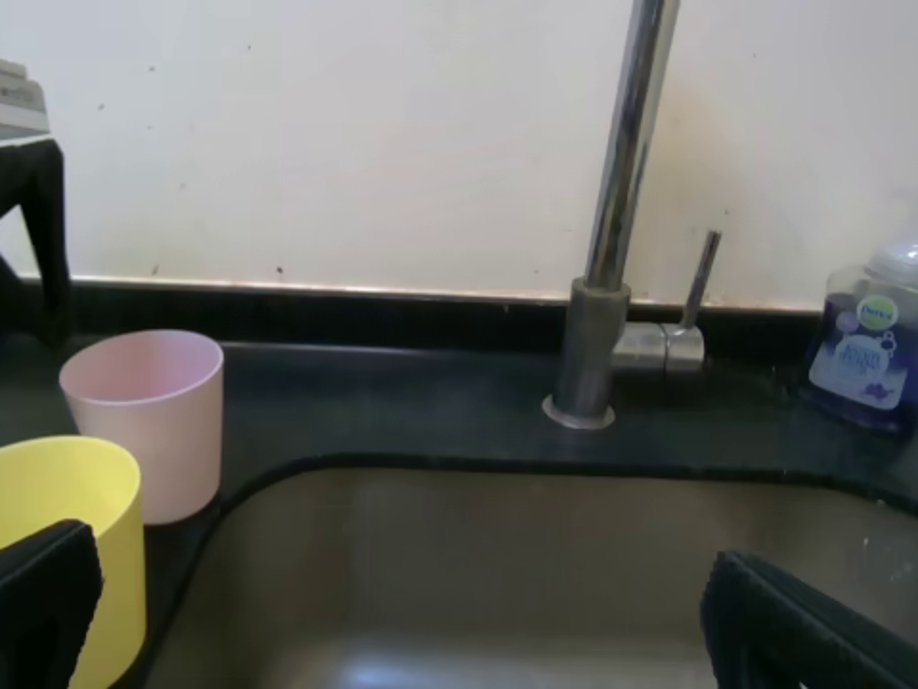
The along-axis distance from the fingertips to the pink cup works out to 21.2 centimetres.
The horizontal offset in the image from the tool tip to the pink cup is 14.2 centimetres to the left.
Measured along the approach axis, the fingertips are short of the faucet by 27.5 centimetres.
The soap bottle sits 45.0 centimetres from the gripper's fingertips.
